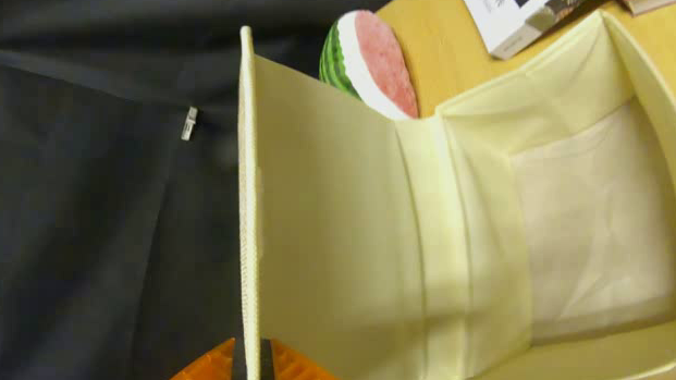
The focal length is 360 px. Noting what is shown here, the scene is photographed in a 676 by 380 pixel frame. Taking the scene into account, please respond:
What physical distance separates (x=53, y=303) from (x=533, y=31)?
3.632ft

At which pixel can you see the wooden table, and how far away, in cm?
[431, 26], 58.9 cm

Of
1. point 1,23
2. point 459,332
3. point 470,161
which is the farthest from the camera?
point 1,23

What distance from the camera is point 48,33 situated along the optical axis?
625mm

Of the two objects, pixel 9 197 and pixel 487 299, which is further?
pixel 9 197

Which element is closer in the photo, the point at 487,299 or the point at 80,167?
the point at 487,299

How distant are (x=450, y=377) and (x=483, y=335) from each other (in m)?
0.053

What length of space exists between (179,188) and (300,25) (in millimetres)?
597

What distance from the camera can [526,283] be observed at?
0.352 metres

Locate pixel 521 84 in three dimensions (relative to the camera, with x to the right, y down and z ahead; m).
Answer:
(0.168, -0.104, 0.274)

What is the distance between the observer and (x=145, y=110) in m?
0.895

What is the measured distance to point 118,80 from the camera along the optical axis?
81.4 cm

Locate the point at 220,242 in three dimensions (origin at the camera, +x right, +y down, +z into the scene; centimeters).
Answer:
(-32.4, 16.9, 94.8)

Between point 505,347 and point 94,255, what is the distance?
87.9cm

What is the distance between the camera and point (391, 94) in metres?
0.528

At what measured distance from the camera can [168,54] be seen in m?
0.814

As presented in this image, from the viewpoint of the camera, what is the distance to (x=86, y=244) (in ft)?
2.341

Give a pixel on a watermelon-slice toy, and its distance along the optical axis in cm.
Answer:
(373, 62), 53.5 cm

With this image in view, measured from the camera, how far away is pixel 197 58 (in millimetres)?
847
